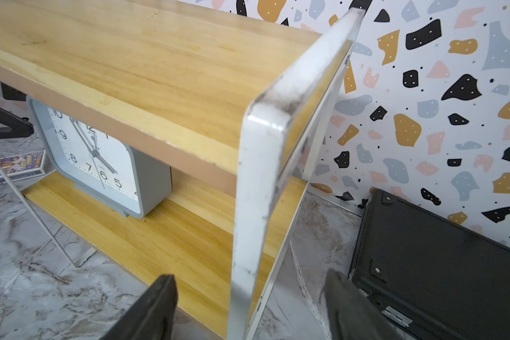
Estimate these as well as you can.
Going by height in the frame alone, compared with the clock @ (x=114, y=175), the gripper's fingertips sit lower.
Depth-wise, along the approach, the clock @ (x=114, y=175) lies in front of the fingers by 0.15 metres.
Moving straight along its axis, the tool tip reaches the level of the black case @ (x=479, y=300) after 0.14 metres.
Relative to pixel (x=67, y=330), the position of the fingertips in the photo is higher.
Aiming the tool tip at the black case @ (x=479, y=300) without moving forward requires 0.32 metres to the right and 0.23 metres down.
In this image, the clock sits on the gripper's left.
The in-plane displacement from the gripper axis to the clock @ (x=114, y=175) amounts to 0.15 metres to the left and 0.04 metres down.
